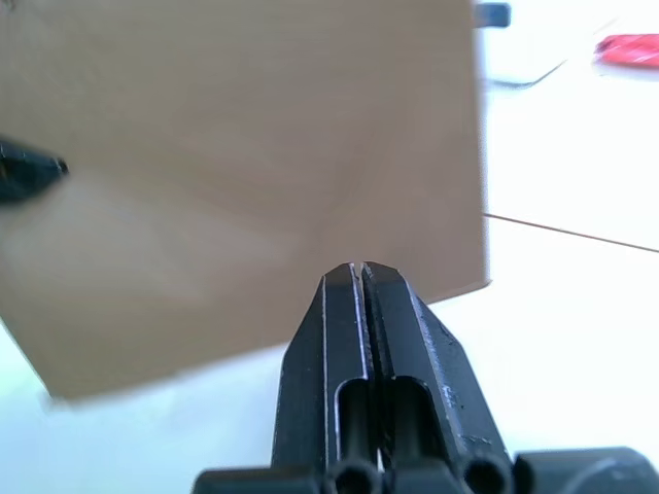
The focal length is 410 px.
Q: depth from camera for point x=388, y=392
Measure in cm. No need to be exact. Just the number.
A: 6
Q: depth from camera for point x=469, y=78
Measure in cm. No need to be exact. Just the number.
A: 11
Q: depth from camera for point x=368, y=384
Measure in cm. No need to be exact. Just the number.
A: 6
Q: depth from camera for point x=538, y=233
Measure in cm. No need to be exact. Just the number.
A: 22
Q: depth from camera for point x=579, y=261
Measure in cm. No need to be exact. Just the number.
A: 20
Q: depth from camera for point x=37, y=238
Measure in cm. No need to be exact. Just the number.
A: 13
